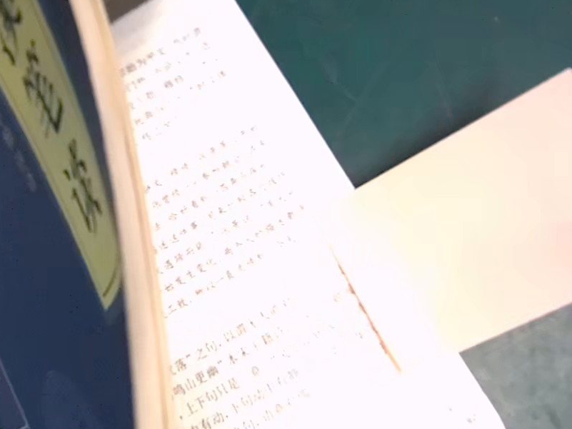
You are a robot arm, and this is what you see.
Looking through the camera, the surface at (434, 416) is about 153 millimetres away.
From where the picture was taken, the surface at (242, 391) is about 148 millimetres away.
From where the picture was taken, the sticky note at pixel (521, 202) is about 159 millimetres away.
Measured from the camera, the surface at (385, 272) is 155 millimetres away.
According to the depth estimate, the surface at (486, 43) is 166 millimetres from the camera.
